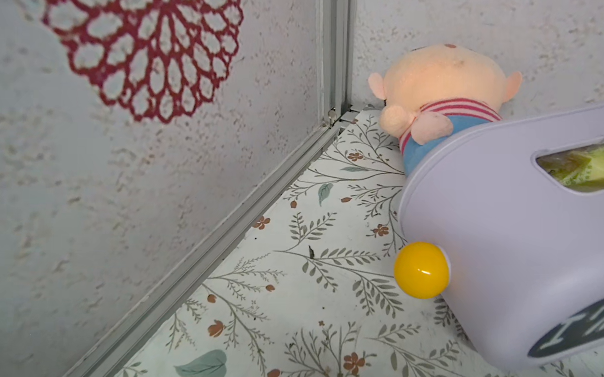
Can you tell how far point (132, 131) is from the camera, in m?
0.263 m

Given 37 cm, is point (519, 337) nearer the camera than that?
yes

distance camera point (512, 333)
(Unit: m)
0.150 m

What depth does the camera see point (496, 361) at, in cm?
16.6 cm

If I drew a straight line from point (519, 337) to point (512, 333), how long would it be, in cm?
0.3 cm

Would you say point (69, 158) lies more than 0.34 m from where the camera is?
no

